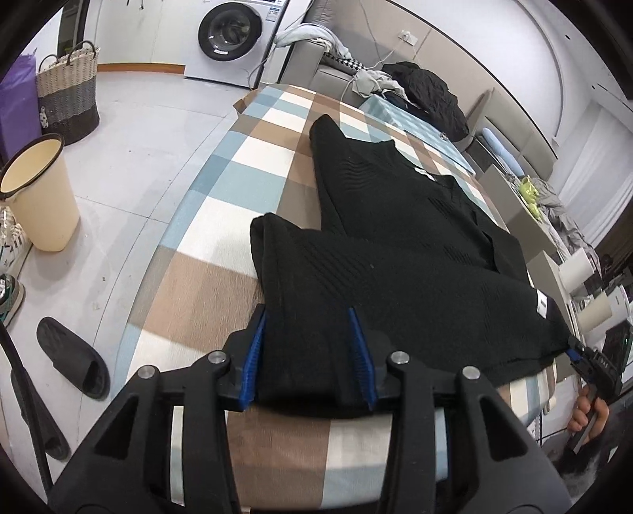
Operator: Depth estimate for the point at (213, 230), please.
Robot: 7.5 inches
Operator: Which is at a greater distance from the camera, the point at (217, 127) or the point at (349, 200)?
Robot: the point at (217, 127)
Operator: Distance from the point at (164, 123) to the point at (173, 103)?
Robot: 12.3 inches
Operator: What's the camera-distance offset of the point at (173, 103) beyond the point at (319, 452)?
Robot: 44.4 inches
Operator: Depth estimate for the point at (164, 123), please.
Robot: 42.8 inches
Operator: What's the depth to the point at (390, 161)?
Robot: 15.1 inches
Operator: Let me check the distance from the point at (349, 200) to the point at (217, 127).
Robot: 51.1 inches
